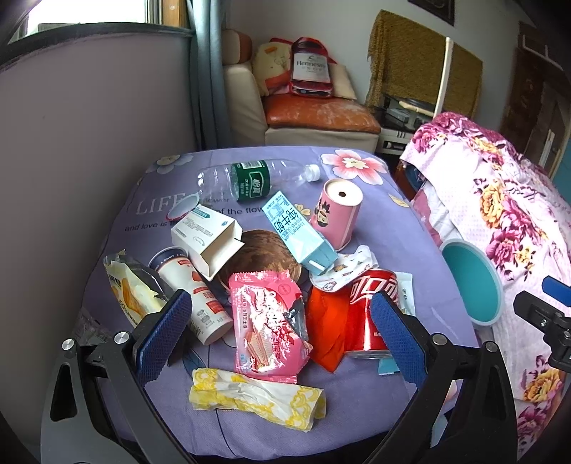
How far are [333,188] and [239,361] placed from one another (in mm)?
237

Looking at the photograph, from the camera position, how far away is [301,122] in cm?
99.4

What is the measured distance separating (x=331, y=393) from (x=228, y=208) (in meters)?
0.312

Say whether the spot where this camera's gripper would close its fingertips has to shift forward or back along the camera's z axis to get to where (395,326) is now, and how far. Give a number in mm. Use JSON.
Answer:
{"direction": "back", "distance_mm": 50}

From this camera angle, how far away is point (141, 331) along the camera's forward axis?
0.224ft

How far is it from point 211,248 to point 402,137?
1.587 m

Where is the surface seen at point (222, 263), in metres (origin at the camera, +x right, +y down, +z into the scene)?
(-0.064, 0.034, 0.238)

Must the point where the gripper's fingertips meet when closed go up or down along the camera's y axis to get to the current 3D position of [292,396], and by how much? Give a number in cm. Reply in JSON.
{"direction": "down", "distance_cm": 11.6}

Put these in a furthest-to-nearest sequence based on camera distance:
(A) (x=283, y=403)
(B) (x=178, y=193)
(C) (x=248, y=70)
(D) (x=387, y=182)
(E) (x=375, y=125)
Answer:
(E) (x=375, y=125) → (C) (x=248, y=70) → (D) (x=387, y=182) → (B) (x=178, y=193) → (A) (x=283, y=403)

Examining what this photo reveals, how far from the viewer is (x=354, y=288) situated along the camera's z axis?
8.96 inches

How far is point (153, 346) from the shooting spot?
0.066m

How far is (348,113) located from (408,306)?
3.670 ft

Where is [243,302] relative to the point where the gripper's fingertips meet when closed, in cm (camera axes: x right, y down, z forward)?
(-3.6, 3.8, 8.6)

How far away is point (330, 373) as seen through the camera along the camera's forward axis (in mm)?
200

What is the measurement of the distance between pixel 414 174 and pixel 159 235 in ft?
2.906

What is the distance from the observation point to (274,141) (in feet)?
3.501

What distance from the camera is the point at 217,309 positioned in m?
0.208

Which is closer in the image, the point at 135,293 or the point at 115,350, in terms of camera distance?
the point at 115,350

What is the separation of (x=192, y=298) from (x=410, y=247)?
0.334 metres

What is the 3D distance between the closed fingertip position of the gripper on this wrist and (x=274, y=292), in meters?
0.089

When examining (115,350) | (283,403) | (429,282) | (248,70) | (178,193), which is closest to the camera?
(115,350)

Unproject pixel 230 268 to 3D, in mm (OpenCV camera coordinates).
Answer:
(-62, 46, 275)

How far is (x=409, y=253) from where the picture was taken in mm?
314

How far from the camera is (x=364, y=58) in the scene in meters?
1.159

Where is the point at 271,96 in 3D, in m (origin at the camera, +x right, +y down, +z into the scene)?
(-0.050, -0.845, 1.174)

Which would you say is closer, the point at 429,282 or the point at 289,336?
the point at 289,336

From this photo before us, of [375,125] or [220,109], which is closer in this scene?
[220,109]
